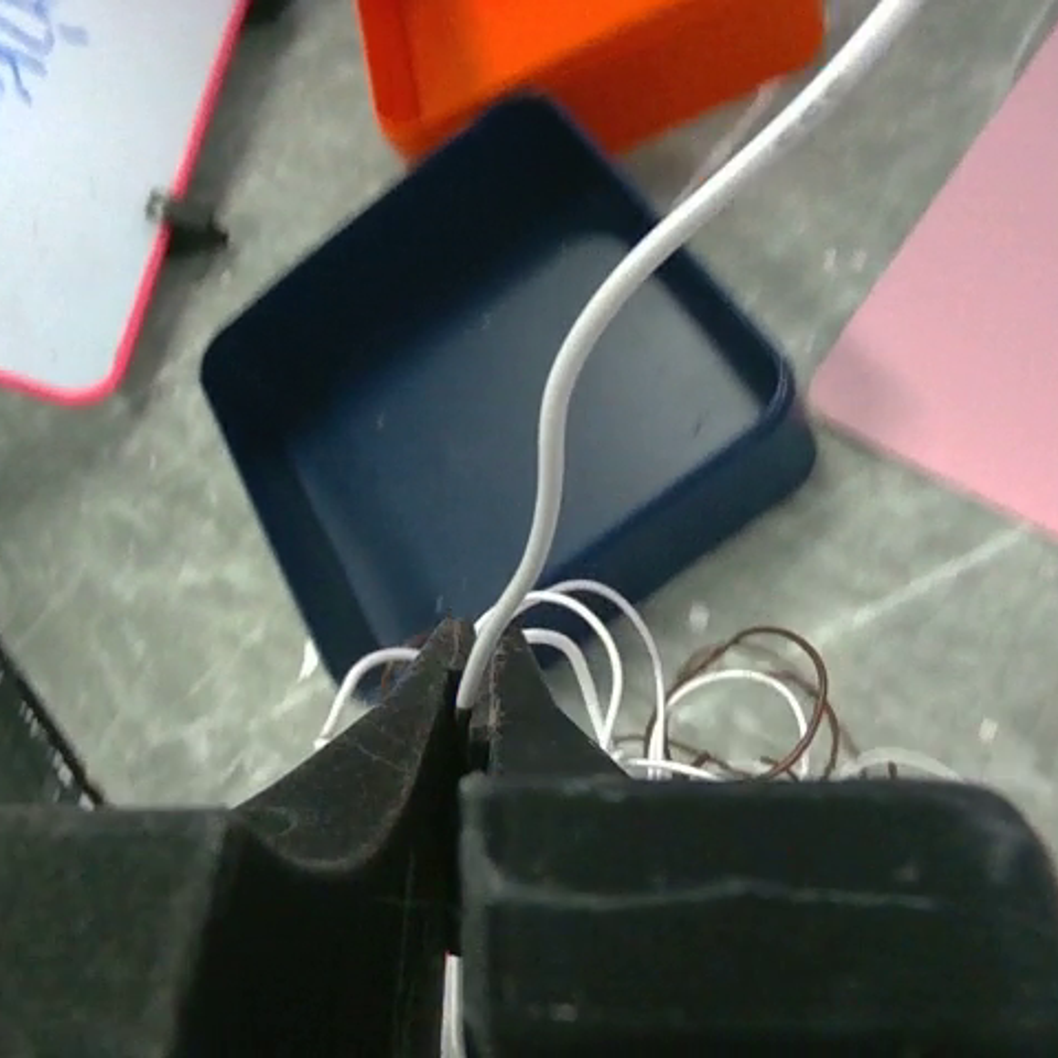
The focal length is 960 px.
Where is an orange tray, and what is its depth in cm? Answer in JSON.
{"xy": [638, 60], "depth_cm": 37.4}
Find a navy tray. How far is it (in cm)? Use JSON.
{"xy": [371, 375], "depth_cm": 43.1}
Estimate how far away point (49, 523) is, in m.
0.490
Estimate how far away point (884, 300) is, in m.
0.344
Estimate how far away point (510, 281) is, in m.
0.418
